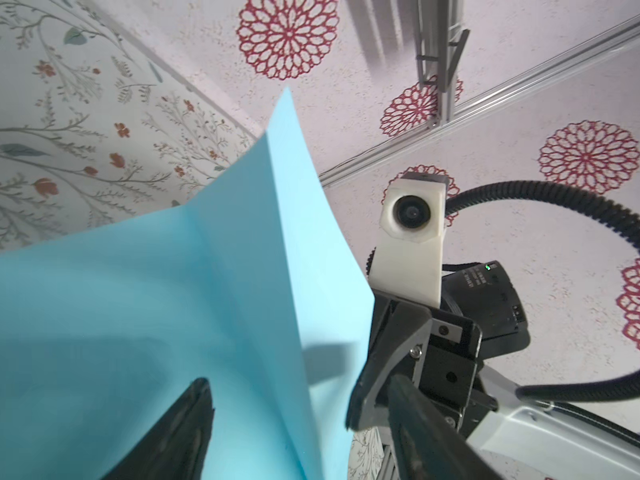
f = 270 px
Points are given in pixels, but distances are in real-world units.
- Between the spot at pixel (387, 333) and the spot at pixel (361, 185), how far is it?
- 76.2cm.
- What depth would a depth sensor at the camera report for the spot at pixel (454, 49)?
- 42.9cm.
- From where this photo was taken, how far away is the spot at pixel (239, 115)?
- 55.2cm.
- How far away from the viewer does the spot at pixel (426, 378) sit?
- 17.6cm.
- I'd like the distance from the camera to the spot at pixel (221, 152).
- 44.2cm.
